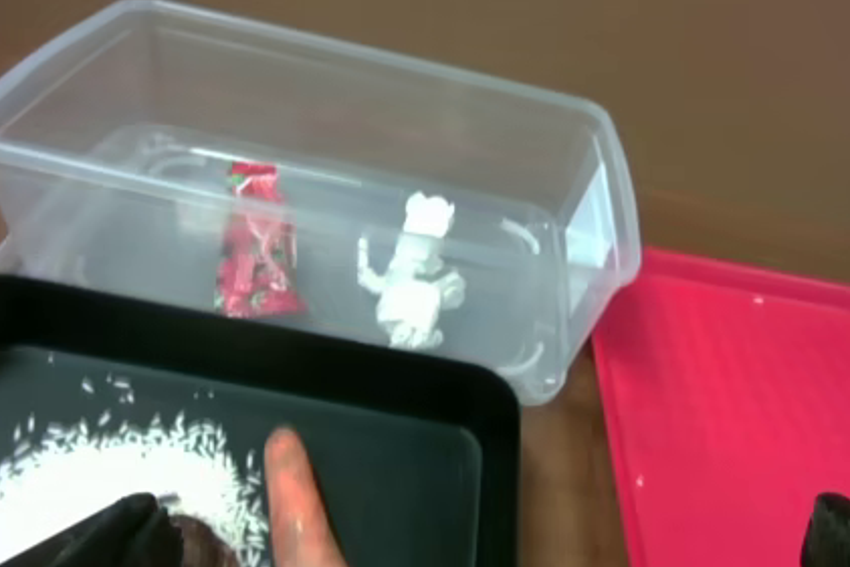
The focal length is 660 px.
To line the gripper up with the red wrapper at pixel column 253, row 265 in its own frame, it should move 0.11 metres left and 0.05 metres down.
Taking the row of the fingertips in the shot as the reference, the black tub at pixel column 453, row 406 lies above it.
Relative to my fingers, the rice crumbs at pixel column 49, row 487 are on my left.
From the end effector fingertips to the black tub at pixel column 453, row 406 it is 0.25 metres.
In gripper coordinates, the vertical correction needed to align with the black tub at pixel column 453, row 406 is 0.13 metres down.
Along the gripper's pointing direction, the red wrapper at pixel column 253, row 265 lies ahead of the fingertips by 0.22 metres.
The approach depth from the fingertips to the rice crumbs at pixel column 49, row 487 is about 0.14 metres.
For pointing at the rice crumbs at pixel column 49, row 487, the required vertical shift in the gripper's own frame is down.
